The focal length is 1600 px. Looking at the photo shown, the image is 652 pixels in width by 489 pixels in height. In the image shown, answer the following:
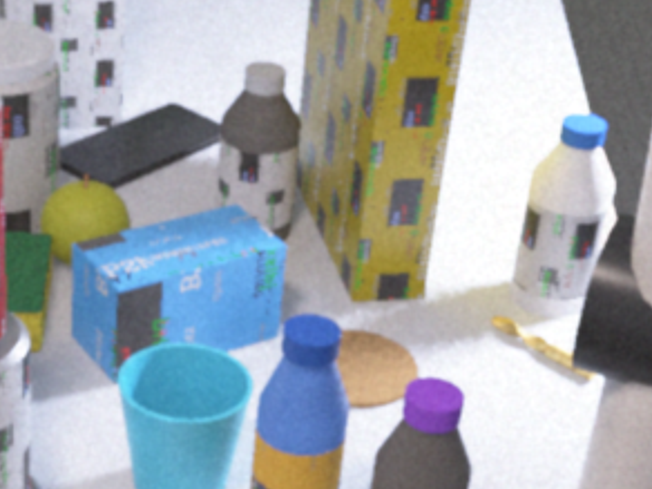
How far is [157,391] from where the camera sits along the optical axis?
0.938 metres

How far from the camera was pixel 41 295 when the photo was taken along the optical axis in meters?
1.036

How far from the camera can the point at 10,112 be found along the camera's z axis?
1097 millimetres

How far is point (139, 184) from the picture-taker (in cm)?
125.5

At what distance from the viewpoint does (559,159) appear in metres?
1.100

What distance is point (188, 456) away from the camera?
0.888 m

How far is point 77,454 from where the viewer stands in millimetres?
956

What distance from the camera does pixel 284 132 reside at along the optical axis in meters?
1.148

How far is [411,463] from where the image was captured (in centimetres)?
79.7
